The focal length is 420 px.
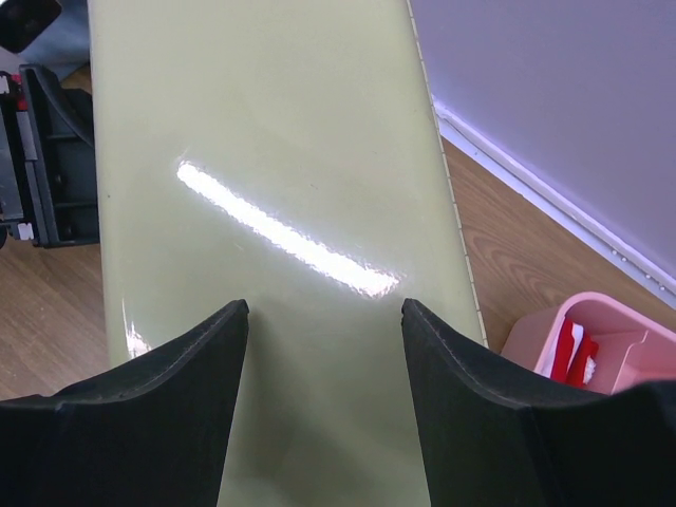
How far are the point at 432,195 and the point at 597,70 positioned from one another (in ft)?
0.650

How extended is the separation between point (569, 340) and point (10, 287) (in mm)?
434

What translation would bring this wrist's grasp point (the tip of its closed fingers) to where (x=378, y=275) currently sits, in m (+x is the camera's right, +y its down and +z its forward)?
(0.021, -0.012, 0.012)

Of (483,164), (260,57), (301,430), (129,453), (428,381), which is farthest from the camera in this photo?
(483,164)

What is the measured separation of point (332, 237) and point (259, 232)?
2.9 cm

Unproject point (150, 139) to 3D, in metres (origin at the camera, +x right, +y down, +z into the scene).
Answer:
(-0.079, -0.048, 0.170)

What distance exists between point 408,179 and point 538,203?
0.874 feet

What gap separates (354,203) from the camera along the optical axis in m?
0.165

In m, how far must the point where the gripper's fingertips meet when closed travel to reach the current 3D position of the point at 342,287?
0.015

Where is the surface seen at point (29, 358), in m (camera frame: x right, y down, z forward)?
(-0.246, 0.081, 0.323)

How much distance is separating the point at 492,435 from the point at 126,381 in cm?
6.6

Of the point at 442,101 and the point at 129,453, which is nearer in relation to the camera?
the point at 129,453

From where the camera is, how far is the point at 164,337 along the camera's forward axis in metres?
0.157

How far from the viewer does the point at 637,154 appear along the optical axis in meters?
0.305

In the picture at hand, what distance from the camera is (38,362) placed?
1.058ft

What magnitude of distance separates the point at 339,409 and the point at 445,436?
0.071 meters

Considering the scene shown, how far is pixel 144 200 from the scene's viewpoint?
0.166 m

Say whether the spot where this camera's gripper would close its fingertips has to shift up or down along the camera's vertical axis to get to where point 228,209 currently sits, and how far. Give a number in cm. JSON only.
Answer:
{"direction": "up", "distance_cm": 3.8}

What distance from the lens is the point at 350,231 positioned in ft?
0.537

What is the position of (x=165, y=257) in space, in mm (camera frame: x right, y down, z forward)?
(-69, 1, 163)

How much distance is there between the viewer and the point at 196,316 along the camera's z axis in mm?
159

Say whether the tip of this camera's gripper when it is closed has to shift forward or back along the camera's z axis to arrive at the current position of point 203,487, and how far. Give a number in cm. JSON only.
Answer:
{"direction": "back", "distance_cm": 4.8}

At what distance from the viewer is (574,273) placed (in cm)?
37.0

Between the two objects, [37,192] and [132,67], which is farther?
[37,192]

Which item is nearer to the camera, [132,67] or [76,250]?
[132,67]

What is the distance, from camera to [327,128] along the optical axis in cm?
17.0

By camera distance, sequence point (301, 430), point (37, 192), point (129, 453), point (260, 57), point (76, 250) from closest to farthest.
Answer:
point (129, 453) → point (301, 430) → point (260, 57) → point (37, 192) → point (76, 250)
